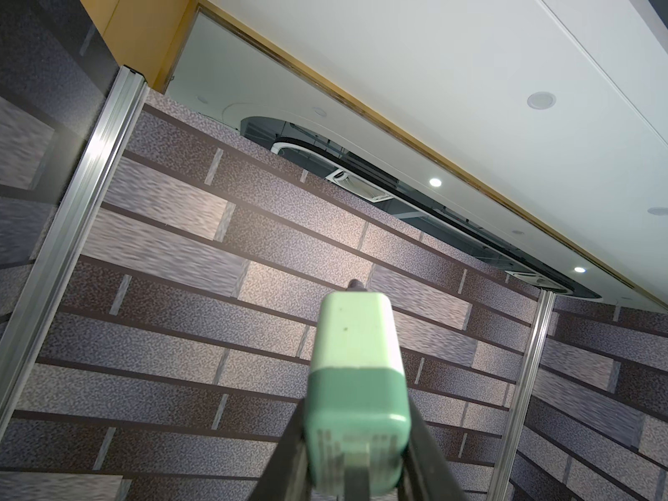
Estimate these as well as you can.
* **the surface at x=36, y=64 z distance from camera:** 324 millimetres
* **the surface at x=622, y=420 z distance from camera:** 660 millimetres
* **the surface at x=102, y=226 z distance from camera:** 519 millimetres
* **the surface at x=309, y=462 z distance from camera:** 75 millimetres
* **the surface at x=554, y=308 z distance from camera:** 888 millimetres
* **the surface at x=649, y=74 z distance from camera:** 1207 millimetres
